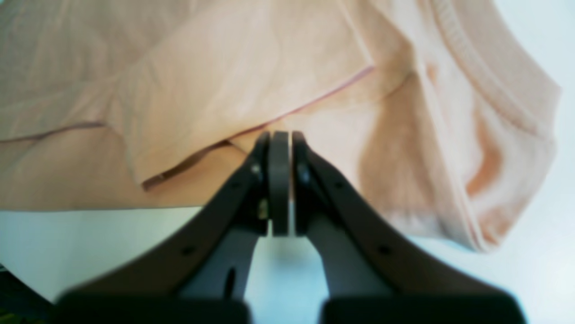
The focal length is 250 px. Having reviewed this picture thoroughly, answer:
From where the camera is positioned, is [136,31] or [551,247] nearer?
[551,247]

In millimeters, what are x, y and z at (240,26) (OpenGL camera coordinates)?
(-32, 92, -166)

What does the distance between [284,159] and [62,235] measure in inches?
8.35

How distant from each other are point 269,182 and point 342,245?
36 mm

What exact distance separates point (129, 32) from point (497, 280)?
0.30m

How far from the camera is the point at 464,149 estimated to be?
0.393ft

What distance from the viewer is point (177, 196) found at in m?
0.16

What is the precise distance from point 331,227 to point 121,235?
169mm

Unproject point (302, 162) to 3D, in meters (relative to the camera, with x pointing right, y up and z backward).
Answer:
(0.005, 0.000, -0.094)

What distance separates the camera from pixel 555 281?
0.337ft

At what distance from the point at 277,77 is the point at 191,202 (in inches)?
3.85

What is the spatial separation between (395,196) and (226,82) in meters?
0.12

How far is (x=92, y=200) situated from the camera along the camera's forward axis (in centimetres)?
18.6

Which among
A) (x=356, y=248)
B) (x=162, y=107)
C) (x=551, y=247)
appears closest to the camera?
(x=356, y=248)

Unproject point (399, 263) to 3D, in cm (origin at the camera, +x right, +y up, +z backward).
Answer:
(2.4, -2.2, -5.3)

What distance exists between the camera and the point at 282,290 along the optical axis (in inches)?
5.39

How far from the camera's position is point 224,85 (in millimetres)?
164

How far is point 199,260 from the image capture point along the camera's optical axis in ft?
0.18

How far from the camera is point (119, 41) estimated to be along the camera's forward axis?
0.21 m

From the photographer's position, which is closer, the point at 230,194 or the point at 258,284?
the point at 230,194

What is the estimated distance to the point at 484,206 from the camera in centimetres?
11.5

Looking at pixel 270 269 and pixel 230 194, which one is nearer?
pixel 230 194

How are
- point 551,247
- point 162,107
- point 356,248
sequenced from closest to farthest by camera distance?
point 356,248, point 551,247, point 162,107
